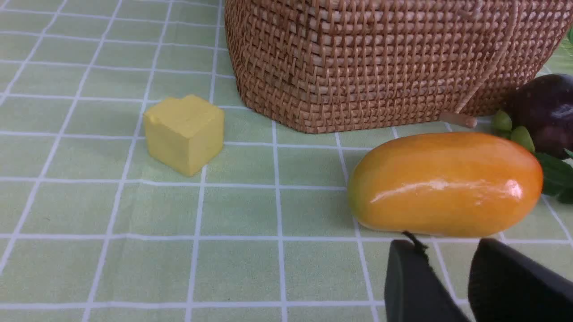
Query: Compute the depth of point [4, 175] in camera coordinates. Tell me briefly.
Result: Point [4, 175] sits about 23.6 cm away.
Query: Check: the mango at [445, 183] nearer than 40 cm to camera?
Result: Yes
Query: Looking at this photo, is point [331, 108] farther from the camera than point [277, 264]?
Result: Yes
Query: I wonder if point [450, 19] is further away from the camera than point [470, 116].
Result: No
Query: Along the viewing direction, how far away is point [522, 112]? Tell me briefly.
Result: Approximately 29.7 cm.
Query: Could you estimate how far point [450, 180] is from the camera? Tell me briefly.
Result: About 21.2 cm.
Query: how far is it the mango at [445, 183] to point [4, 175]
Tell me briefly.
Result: approx 24.8 cm
